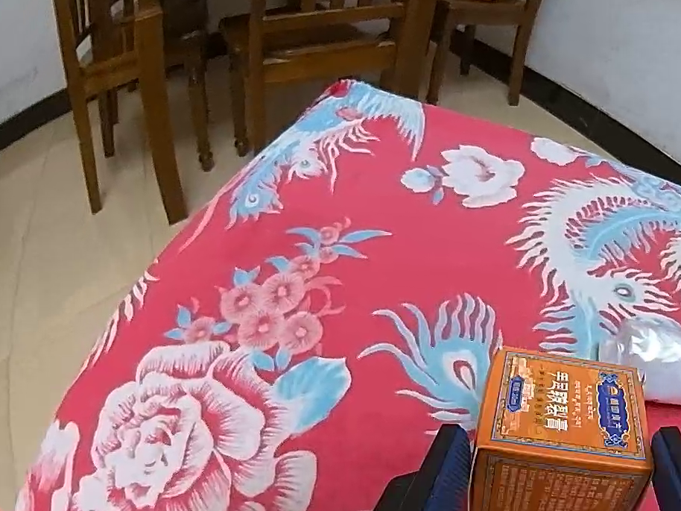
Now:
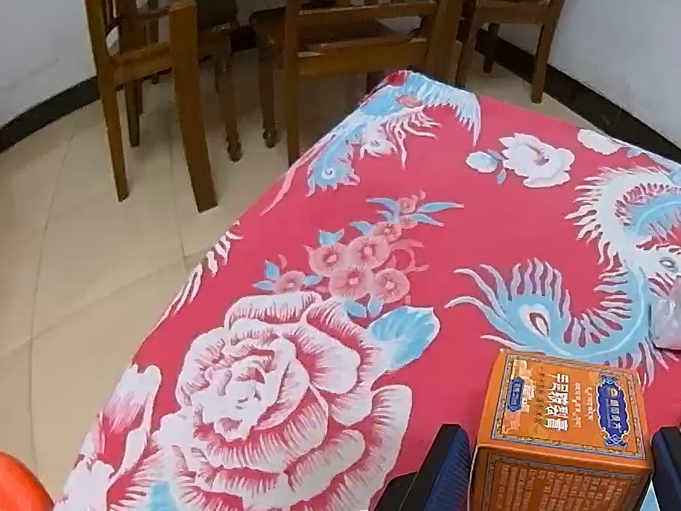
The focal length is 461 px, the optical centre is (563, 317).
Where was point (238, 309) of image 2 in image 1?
[148, 361]
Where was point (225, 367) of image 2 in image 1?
[135, 426]
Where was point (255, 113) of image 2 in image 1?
[227, 122]
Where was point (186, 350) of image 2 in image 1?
[101, 407]
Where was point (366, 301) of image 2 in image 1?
[275, 351]
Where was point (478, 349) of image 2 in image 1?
[392, 407]
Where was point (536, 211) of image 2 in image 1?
[474, 236]
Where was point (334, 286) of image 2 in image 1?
[243, 334]
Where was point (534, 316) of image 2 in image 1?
[459, 365]
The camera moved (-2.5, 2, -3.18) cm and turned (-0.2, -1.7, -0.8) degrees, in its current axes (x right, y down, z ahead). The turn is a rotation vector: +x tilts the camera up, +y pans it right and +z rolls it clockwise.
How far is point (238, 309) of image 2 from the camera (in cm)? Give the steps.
Match in image 1: (148, 361)
Lens distortion: too large to triangulate
Estimated depth ≈ 17.8 cm
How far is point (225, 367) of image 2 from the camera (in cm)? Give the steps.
Match in image 1: (135, 426)
Lens distortion: too large to triangulate
Estimated depth ≈ 15.9 cm
